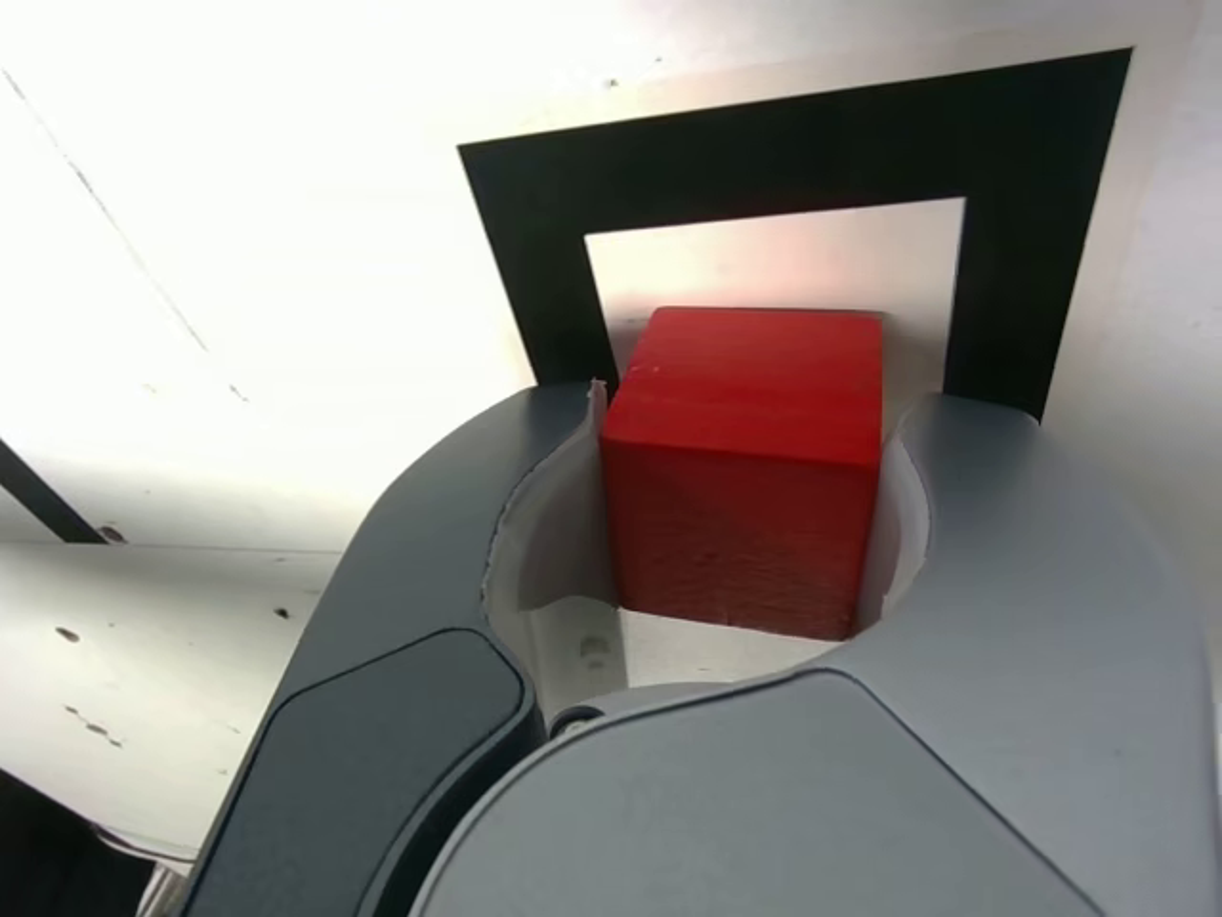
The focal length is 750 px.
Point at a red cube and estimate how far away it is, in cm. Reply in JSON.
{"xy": [751, 459], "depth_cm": 10.4}
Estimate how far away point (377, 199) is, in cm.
13.4
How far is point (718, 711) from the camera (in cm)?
6.0
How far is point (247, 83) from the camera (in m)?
0.123
